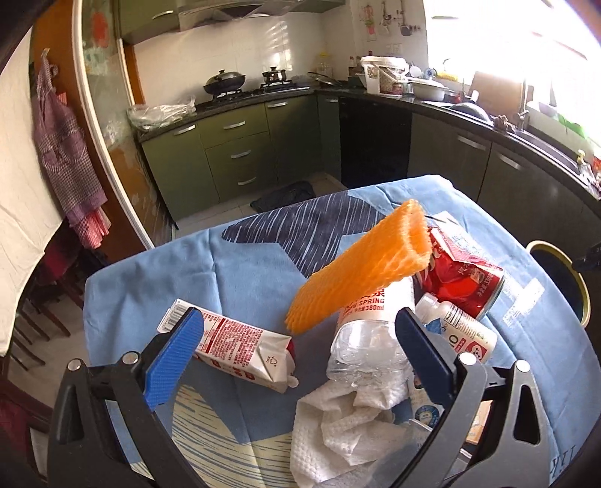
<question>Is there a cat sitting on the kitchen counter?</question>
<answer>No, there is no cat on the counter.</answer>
<question>The crumpled paper towel at (x=345, y=423) further away than the spot at (x=256, y=125)?</question>
<answer>no</answer>
<question>Give me the range from the camera to the blue tablecloth at (x=157, y=285). (Unit: inches) Roughly is fine. Reply in plain English.</question>
<answer>The z-distance from the camera to the blue tablecloth at (x=157, y=285) is 10in.</answer>
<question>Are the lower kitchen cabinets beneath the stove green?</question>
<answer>Yes, they're green.</answer>
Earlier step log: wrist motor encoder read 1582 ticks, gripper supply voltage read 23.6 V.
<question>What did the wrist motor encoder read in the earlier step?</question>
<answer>The wrist motor encoder read 1582 ticks.</answer>
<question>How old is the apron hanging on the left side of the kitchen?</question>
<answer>The photo can't tell me how old the apron is.</answer>
<question>I wonder if the small white bottle at (x=461, y=334) is further away from the camera than the dented red can at (x=465, y=273).</question>
<answer>no</answer>
